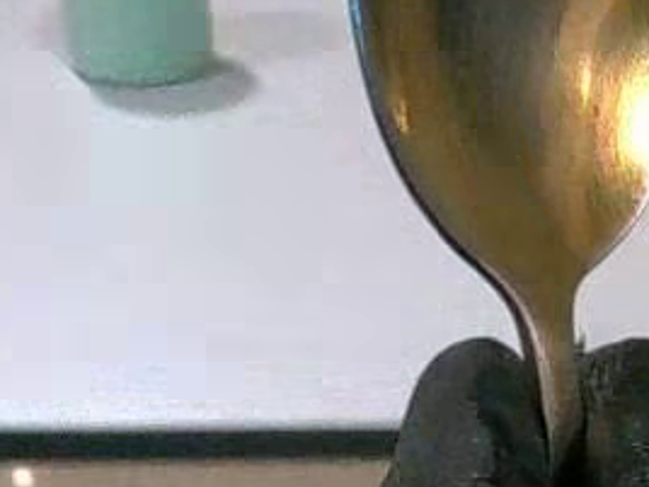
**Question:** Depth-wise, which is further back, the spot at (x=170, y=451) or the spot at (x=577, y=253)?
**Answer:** The spot at (x=170, y=451)

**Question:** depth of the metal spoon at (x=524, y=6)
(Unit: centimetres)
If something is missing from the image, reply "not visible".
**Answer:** 10.5cm

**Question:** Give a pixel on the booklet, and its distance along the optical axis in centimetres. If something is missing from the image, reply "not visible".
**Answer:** not visible

